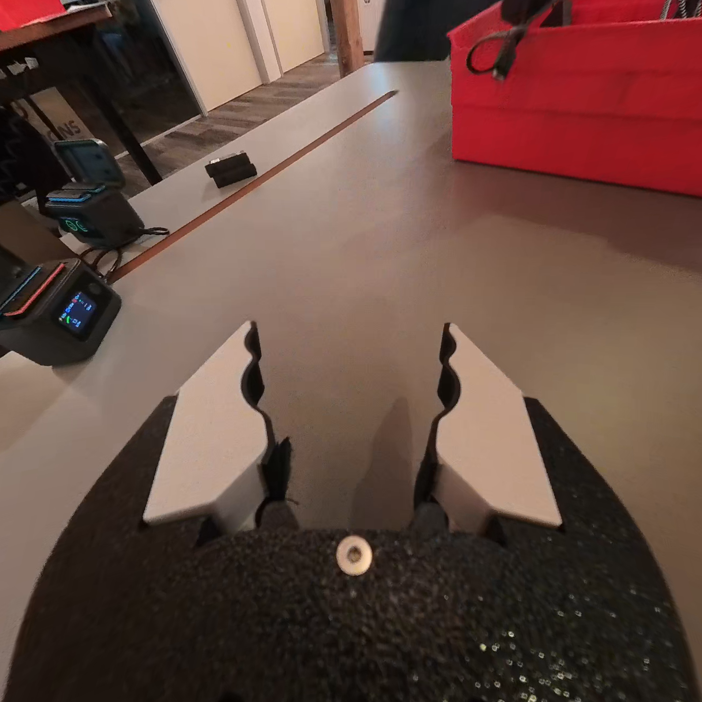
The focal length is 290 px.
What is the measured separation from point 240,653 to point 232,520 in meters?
0.03

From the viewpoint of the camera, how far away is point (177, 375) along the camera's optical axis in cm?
21.8

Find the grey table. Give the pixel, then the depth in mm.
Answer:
(380,247), 266 mm

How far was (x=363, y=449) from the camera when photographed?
164 millimetres

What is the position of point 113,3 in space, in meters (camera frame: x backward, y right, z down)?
(-2.456, -1.981, -2.902)

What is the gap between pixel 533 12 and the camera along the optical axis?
227 millimetres

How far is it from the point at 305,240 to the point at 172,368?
168mm

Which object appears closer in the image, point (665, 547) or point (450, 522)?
point (450, 522)

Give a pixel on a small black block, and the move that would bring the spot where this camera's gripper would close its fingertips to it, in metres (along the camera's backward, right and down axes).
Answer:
(229, 172), offset (-0.236, -0.160, -0.220)

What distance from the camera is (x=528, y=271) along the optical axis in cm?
22.0

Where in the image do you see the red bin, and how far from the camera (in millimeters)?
(577,114), 238 millimeters

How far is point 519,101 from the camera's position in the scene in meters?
0.26

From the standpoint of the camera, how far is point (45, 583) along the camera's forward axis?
0.05 metres

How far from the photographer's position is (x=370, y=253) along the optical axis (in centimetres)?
26.3

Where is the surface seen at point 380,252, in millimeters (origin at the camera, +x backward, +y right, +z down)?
(-262, 26, -88)

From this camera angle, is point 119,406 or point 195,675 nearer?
point 195,675

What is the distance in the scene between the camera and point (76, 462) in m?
0.19

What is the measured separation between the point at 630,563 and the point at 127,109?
13.803ft

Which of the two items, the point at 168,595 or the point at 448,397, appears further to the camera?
the point at 448,397

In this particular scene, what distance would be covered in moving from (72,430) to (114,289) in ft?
0.51
